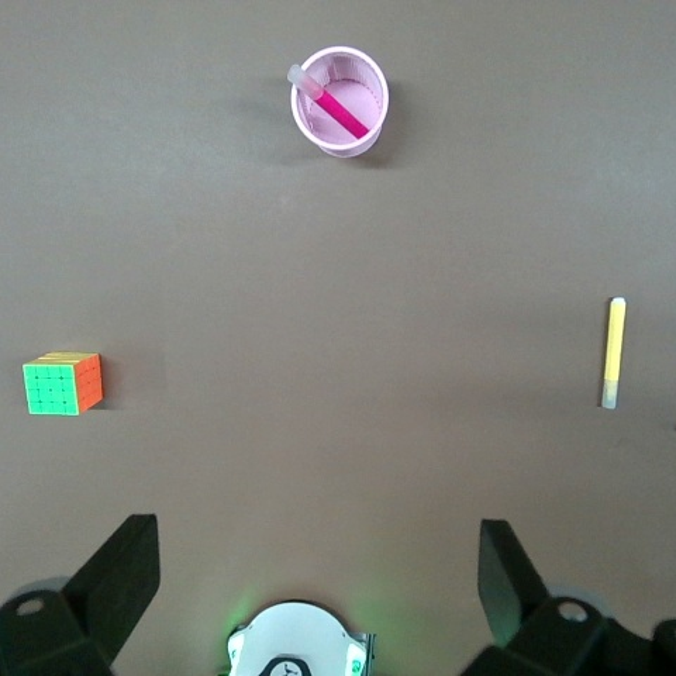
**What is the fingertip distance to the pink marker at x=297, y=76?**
It's 0.440 m.

